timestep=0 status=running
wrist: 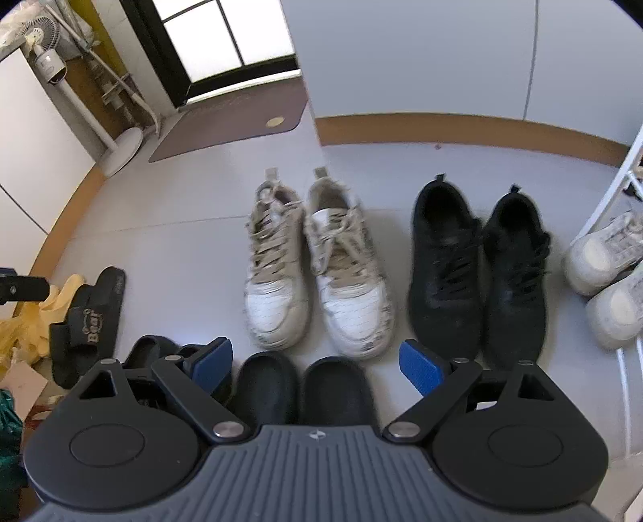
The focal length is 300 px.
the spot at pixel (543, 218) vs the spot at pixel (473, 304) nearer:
The spot at pixel (473, 304)
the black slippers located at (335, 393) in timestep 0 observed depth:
36.7 centimetres
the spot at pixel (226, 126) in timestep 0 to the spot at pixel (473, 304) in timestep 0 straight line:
90.4 centimetres
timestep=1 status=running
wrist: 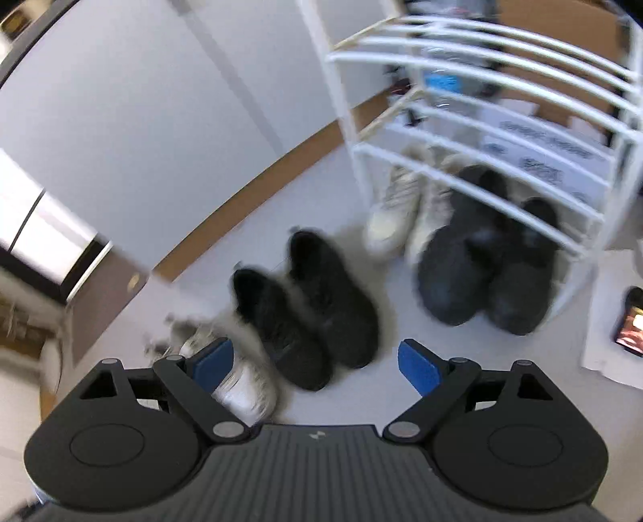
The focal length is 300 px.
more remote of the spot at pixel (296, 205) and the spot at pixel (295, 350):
The spot at pixel (296, 205)
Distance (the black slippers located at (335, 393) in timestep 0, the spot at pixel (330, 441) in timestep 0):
33.6 centimetres
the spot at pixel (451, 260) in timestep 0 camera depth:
35.3 centimetres
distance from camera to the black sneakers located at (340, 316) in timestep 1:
49.3 centimetres
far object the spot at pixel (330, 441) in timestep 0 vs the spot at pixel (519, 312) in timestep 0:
The spot at pixel (519, 312) in timestep 0
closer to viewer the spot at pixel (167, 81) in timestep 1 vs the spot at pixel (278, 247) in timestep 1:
The spot at pixel (167, 81) in timestep 1
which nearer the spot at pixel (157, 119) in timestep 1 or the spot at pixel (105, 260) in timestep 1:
The spot at pixel (157, 119) in timestep 1
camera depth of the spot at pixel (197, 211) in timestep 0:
67.0 centimetres
